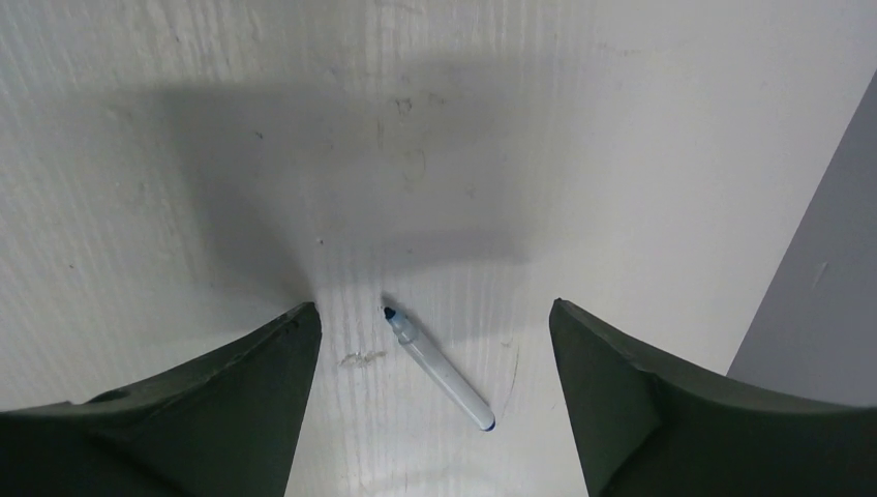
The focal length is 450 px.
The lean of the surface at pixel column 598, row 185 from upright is 90 deg.
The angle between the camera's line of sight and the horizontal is 56 deg.
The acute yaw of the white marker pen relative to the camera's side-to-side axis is 60 deg.
